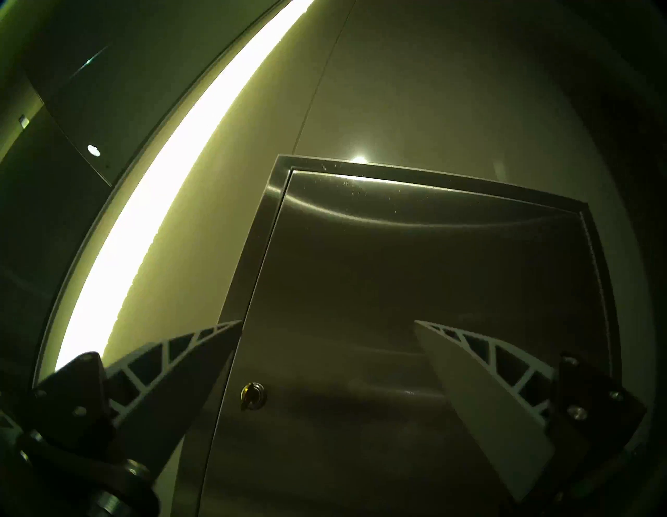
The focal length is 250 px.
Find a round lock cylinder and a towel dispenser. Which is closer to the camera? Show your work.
Round lock cylinder: at (255, 396), depth ~ 20.3 cm
Towel dispenser: at (396, 288), depth ~ 24.2 cm
Compare the depths: 20.3 < 24.2
Closer to the camera: round lock cylinder
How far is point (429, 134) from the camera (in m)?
0.349
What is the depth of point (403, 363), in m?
0.211
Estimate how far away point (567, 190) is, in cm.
30.0
